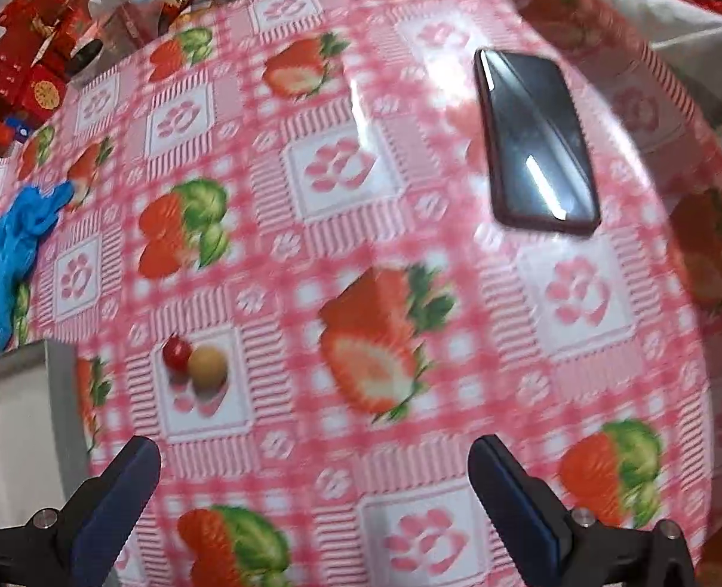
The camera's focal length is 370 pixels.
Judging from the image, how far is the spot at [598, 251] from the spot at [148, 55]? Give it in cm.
Just about 49.7 cm.
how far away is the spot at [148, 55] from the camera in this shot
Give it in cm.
32.5 cm from the camera.
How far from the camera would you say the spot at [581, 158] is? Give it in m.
0.212 m, roughly.
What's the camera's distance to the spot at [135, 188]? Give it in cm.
It's about 27.4 cm away.
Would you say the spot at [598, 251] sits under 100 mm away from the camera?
No.
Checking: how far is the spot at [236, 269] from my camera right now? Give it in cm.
The spot at [236, 269] sits about 23.7 cm away.
